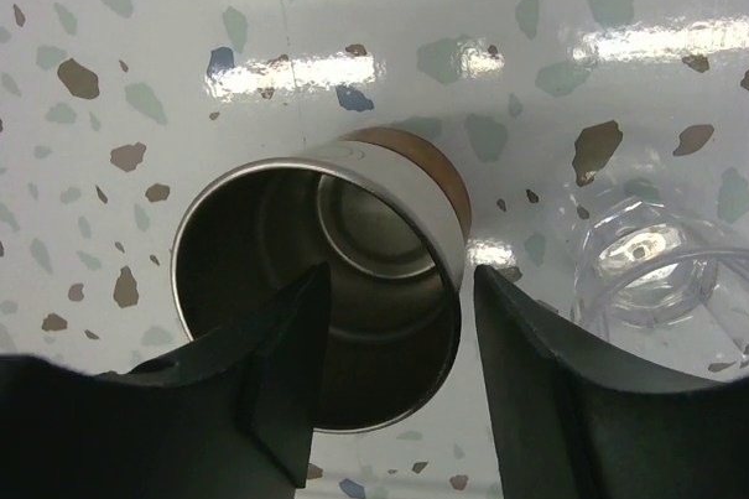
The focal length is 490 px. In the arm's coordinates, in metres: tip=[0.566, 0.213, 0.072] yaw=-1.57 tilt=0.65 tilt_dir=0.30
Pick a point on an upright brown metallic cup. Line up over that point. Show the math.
Upright brown metallic cup: pixel (372, 161)
Where the gripper would land: (431, 230)
Gap right in the image ≈ -0.004 m
Gap up in the image ≈ 0.038 m
Image right, in the arm's axes = (cos(yaw), sin(yaw)) = (cos(-1.57), sin(-1.57)) = (0.001, -1.000)
Image up, in the arm's axes = (-sin(yaw), cos(yaw)) = (1.000, 0.001)
Move = gap right · image right + gap up · image up = -0.004 · (0.001, -1.000) + 0.038 · (1.000, 0.001) = (0.038, 0.004) m
Target = tip + move = (0.566, 0.213) + (0.038, 0.004) = (0.604, 0.217) m
Length of the move = √(0.038² + 0.004²) = 0.038 m
Lined up before moving (within 0.02 m)? 0.038 ≥ 0.02, so no
